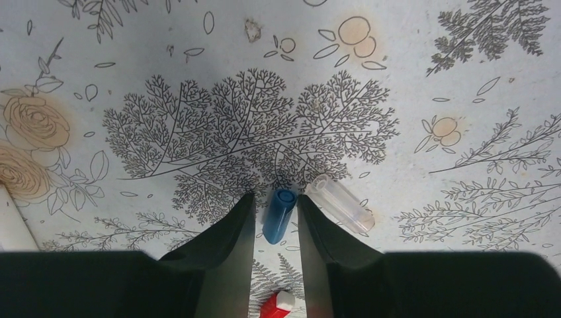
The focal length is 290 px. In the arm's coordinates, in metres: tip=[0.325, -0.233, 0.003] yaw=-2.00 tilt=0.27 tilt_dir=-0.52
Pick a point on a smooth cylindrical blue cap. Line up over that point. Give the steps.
Smooth cylindrical blue cap: at (278, 217)
Where the gripper would land: (277, 197)
Gap right in the image ≈ 0.001 m
Gap up in the image ≈ -0.009 m
Image right, in the arm's axes = (cos(yaw), sin(yaw)) = (cos(-2.00), sin(-2.00)) = (-0.416, -0.909)
Image up, in the arm's axes = (-sin(yaw), cos(yaw)) = (0.909, -0.416)
Move = gap right × image right + gap up × image up = 0.001 × (-0.416, -0.909) + (-0.009) × (0.909, -0.416) = (-0.009, 0.003) m
Target = tip + move = (0.325, -0.233) + (-0.009, 0.003) = (0.316, -0.230) m
Distance to move = √((-0.009)² + 0.003²) = 0.009 m
Lined up before the move (within 0.02 m)? 0.009 < 0.02, so yes
